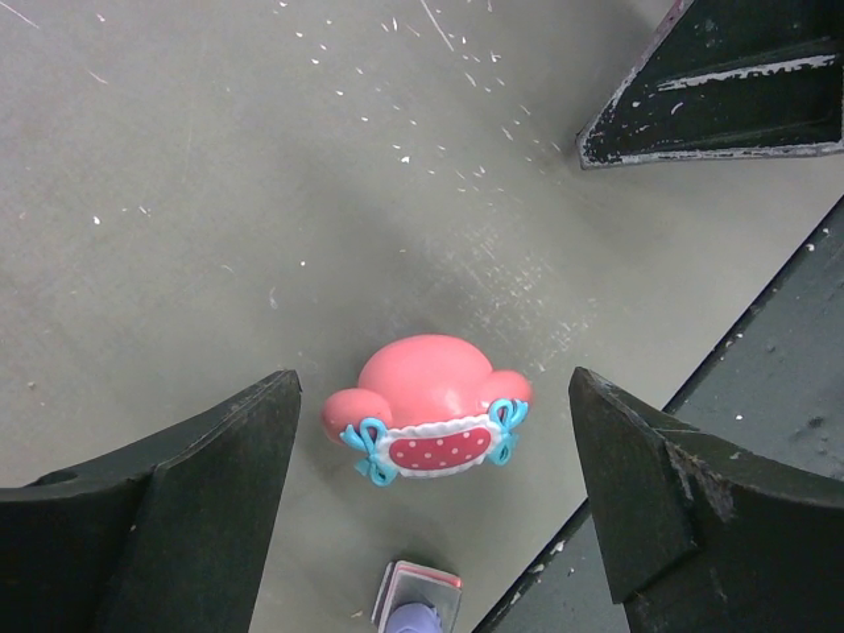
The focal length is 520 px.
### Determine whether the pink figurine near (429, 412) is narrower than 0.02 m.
No

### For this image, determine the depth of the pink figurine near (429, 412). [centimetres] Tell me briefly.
In camera coordinates, the pink figurine near (429, 412) has a depth of 12.7 cm.

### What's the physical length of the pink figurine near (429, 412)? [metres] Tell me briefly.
The span of the pink figurine near (429, 412) along its longest direction is 0.056 m.

